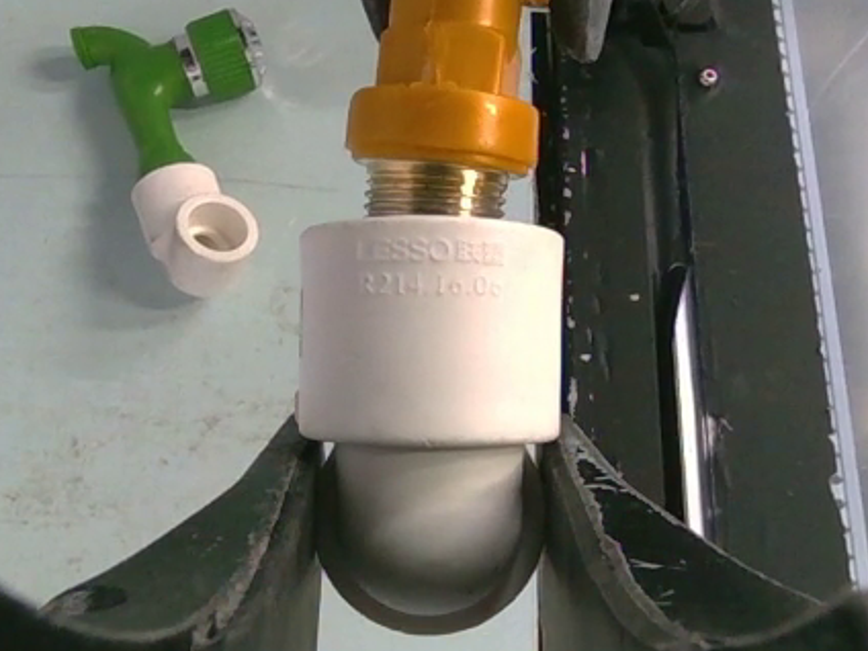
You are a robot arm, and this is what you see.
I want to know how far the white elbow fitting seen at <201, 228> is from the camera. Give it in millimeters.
372
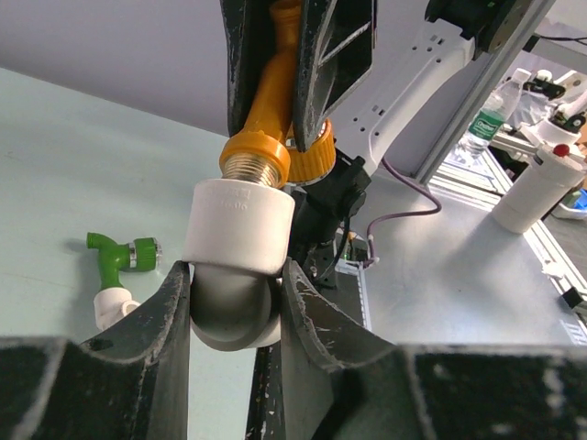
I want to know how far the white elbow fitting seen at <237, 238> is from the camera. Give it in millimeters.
126
